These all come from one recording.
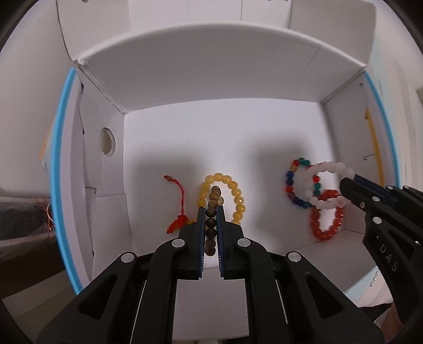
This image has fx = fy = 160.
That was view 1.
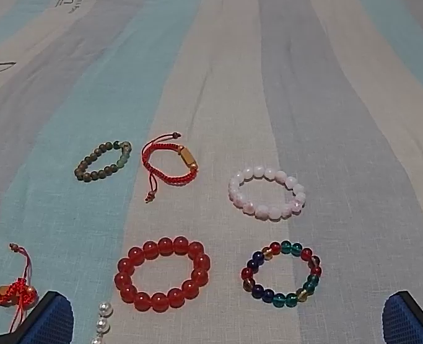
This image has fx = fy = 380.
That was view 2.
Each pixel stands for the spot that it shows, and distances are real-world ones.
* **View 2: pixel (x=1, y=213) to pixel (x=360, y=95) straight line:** 50 cm
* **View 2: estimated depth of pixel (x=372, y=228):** 33 cm
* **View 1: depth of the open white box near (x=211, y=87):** 18 cm
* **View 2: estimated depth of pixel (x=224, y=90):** 54 cm
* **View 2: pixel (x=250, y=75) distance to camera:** 58 cm
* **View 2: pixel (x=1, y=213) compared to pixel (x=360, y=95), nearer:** pixel (x=1, y=213)
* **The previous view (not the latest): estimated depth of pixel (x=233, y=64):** 14 cm
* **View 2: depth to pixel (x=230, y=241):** 33 cm
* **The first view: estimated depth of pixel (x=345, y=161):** 19 cm
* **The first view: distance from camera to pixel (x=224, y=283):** 15 cm
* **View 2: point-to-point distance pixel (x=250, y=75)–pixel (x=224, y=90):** 6 cm
